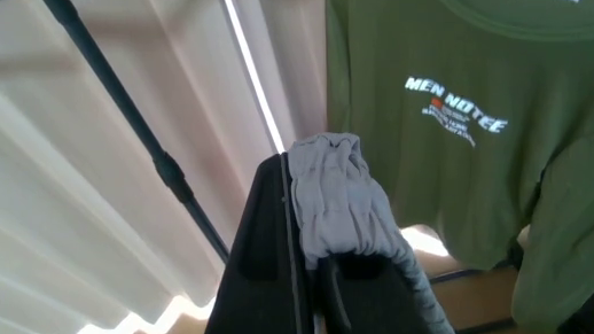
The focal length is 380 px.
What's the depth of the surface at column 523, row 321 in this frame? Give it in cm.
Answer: Looks like 77.8 cm.
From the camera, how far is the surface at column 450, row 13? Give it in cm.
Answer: Its depth is about 46.1 cm.
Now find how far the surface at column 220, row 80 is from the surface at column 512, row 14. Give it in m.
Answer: roughly 0.443 m
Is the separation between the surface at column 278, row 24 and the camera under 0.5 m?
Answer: no
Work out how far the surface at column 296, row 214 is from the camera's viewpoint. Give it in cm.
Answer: Roughly 8.8 cm from the viewpoint.
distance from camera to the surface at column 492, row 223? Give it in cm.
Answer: Maybe 65.9 cm.
